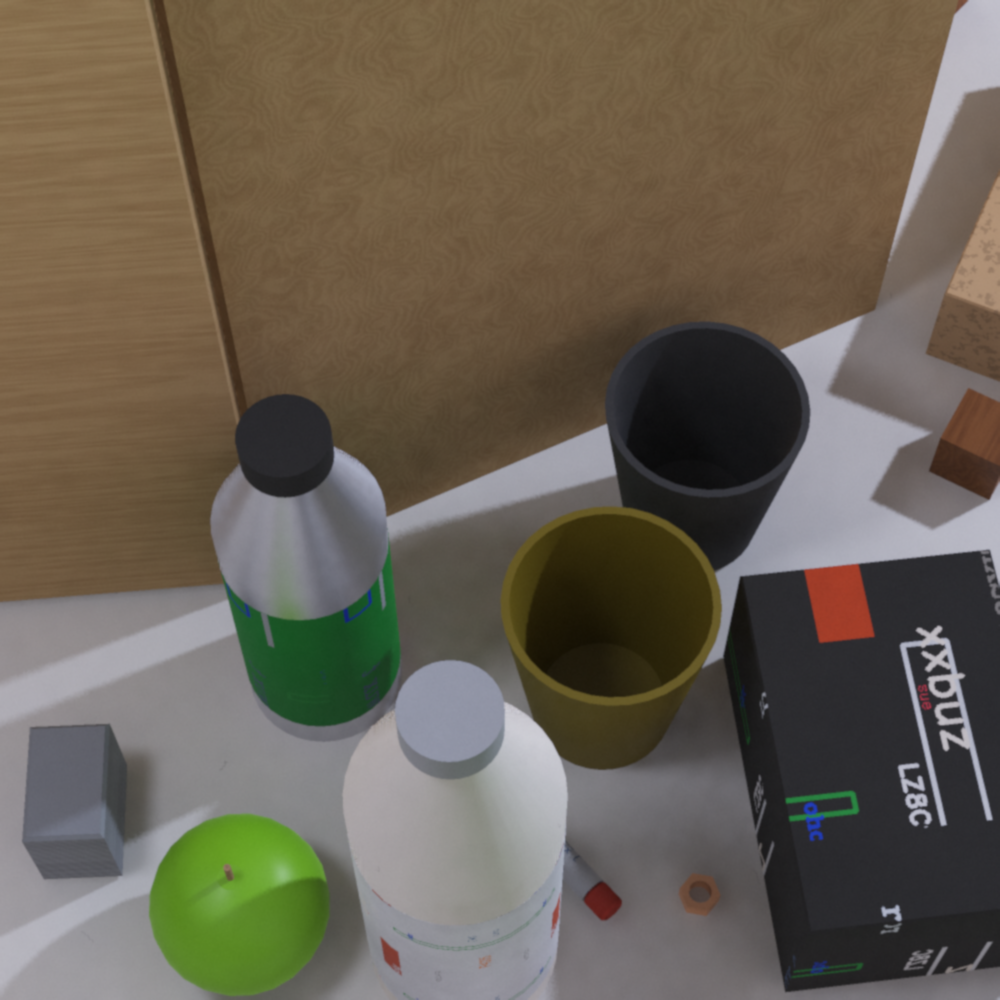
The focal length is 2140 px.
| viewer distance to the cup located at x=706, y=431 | 84.4cm |
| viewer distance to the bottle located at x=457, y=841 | 60.9cm |
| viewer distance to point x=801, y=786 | 72.2cm |
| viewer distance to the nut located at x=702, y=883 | 77.4cm |
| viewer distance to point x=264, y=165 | 63.4cm |
